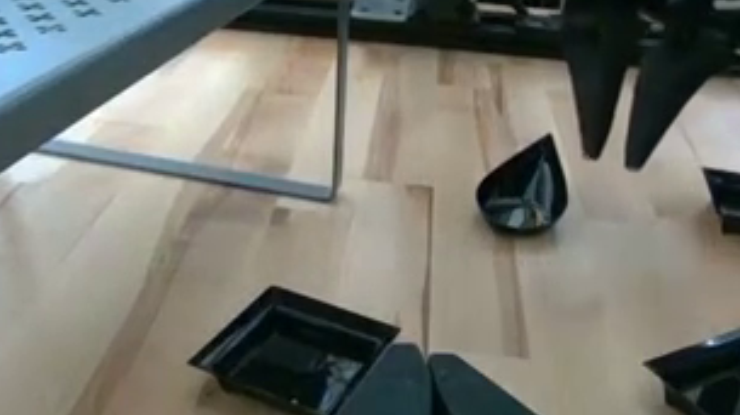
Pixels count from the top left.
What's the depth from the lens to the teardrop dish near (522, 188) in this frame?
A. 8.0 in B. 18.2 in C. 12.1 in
B. 18.2 in
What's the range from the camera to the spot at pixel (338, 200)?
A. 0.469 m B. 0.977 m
A. 0.469 m
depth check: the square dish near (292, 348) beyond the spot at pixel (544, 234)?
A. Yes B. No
B. No
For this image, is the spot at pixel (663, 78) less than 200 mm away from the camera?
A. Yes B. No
B. No
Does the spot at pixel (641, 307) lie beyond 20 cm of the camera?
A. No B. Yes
B. Yes
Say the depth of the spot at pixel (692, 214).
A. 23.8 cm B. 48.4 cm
B. 48.4 cm
